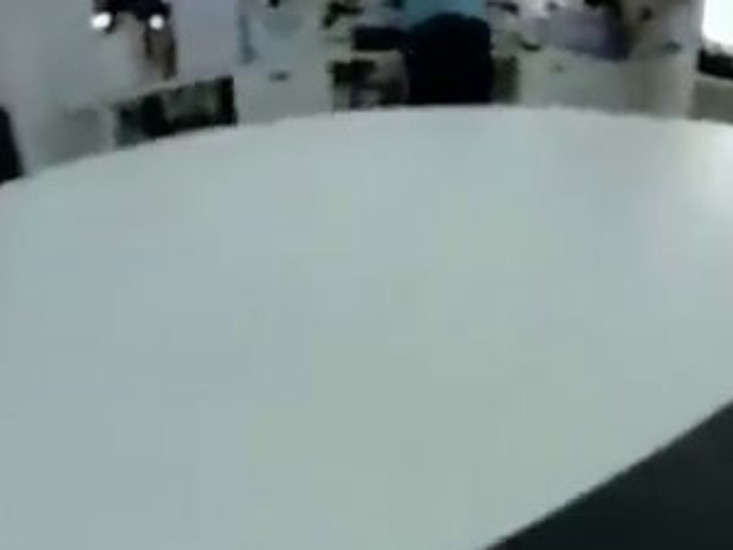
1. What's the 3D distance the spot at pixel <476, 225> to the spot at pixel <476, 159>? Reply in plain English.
Measured in 3D, the distance from the spot at pixel <476, 225> to the spot at pixel <476, 159> is 18.3 centimeters.
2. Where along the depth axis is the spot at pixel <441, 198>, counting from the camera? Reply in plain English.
As far as I can tell, the spot at pixel <441, 198> is 44.9 centimeters from the camera.
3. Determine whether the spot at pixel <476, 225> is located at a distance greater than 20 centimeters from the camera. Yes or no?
Yes
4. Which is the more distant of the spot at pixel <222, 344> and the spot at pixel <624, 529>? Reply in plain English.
From the camera's viewpoint, the farther of the spot at pixel <222, 344> and the spot at pixel <624, 529> is the spot at pixel <222, 344>.
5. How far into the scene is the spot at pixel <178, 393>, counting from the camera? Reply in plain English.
The spot at pixel <178, 393> is at a depth of 24.7 centimeters.
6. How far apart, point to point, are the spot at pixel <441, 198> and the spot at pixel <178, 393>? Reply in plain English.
The distance separating the spot at pixel <441, 198> and the spot at pixel <178, 393> is roughly 28.7 centimeters.
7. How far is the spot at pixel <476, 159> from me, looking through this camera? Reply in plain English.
As far as I can tell, the spot at pixel <476, 159> is 55.2 centimeters from the camera.
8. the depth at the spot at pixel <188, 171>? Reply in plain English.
The spot at pixel <188, 171> is at a depth of 60.4 centimeters.
